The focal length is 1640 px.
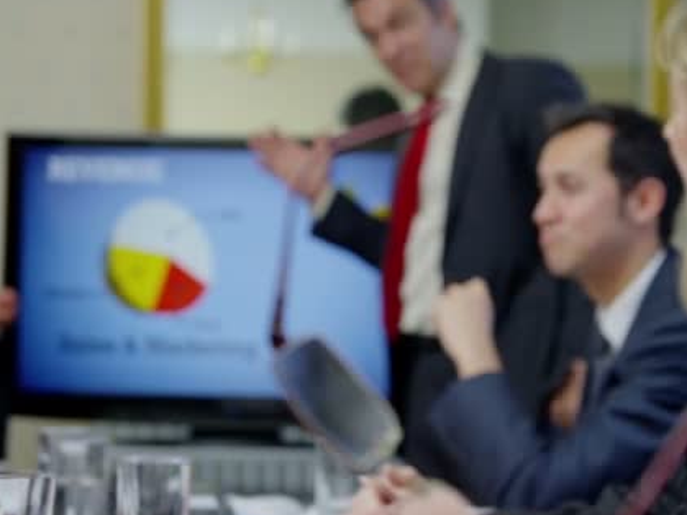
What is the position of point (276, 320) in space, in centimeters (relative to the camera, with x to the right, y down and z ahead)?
(-15, 14, 370)

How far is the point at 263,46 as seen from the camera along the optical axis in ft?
14.2

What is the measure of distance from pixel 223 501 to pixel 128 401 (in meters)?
1.56

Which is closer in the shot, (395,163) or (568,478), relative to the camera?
(568,478)

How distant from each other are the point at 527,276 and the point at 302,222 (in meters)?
0.88

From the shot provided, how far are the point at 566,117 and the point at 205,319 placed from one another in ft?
4.79

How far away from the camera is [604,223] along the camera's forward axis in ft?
8.50

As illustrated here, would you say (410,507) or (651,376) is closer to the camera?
(410,507)

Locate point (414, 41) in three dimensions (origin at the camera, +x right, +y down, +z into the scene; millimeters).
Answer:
(144, -441, 3358)

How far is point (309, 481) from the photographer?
3.65 meters

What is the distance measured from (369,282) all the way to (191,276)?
16.9 inches

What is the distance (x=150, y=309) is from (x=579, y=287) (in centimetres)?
134

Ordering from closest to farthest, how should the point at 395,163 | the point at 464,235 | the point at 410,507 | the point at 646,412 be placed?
the point at 410,507 → the point at 646,412 → the point at 464,235 → the point at 395,163

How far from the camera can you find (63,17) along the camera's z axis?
14.8 feet

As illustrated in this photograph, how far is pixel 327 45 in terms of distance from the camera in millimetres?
4335

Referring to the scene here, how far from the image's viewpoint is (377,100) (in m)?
4.30

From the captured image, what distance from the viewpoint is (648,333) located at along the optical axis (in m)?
2.25

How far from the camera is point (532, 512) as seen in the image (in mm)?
2122

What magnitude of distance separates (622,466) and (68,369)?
6.86 ft

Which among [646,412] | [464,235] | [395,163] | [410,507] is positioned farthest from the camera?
[395,163]

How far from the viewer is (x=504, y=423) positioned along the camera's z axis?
2275mm

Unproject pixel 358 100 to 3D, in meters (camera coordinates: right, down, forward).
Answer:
(0.04, -0.41, 4.30)

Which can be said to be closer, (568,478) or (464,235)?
(568,478)
